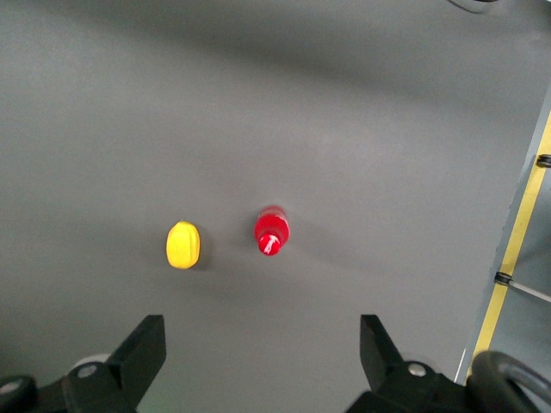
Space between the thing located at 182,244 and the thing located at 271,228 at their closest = 11 centimetres
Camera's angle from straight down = 7°
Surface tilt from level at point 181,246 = 4°
